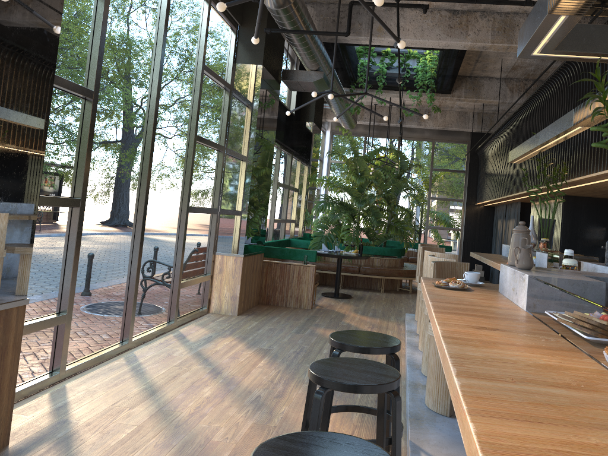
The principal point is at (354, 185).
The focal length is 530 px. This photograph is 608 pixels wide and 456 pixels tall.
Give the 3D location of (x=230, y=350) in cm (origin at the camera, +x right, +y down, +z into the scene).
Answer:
(-120, 159, 510)

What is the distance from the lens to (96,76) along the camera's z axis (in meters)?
3.98

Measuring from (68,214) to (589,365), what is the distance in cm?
371

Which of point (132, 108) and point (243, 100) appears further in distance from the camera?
point (243, 100)

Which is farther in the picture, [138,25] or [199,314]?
[199,314]

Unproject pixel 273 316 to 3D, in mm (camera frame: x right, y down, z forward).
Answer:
(-1061, 1714, 6932)

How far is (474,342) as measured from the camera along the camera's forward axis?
150 cm

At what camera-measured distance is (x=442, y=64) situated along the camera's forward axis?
28.7 ft

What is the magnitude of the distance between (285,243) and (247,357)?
538 centimetres

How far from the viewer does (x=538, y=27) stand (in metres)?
2.40

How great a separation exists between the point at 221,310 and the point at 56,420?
3577 mm

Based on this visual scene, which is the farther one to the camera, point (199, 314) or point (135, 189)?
point (199, 314)

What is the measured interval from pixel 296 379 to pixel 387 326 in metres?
2.67

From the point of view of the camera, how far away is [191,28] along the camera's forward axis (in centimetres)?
571

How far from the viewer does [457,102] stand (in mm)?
13039

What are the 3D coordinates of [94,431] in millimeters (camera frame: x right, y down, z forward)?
(-1517, 1437, 3086)

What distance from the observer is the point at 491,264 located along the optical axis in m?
5.53

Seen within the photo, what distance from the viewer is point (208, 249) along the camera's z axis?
677cm

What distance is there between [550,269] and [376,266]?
7765 mm

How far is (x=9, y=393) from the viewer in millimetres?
2806

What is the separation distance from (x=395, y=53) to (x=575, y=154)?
558 centimetres

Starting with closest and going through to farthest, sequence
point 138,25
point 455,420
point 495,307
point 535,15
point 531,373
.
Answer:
point 531,373, point 495,307, point 535,15, point 455,420, point 138,25

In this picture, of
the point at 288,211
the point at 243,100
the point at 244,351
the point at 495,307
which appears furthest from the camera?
the point at 288,211
